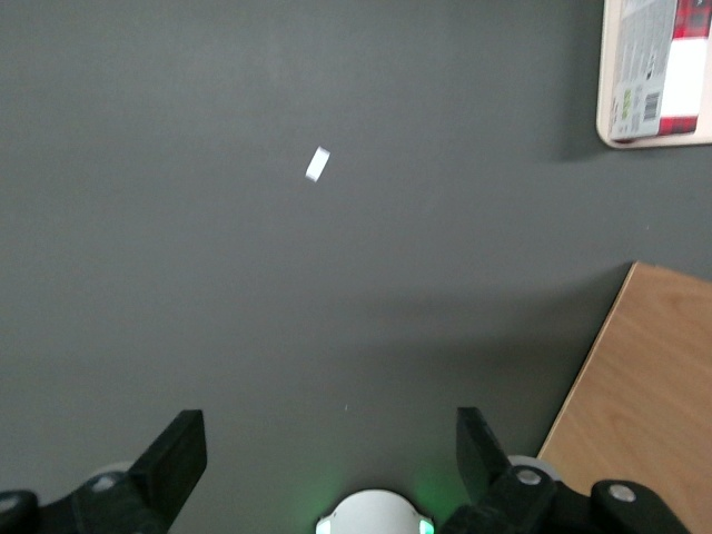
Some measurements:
How far is pixel column 77, row 257 from me, looking through this camera in inches?

23.2 in

How far is pixel column 379, row 272 from me, looking through this camera in inches?

23.3 in

How far is pixel column 664, row 445 from me, looking through this camera in inches?

17.6 in

How far is pixel column 99, row 443 from me, looking through this camera in inches?

26.0 in

How far is pixel column 593, row 16 from me, looking through this camera in inches?

20.3 in

How far is pixel column 97, row 48 from me, looking through this camera in inches?

20.7 in

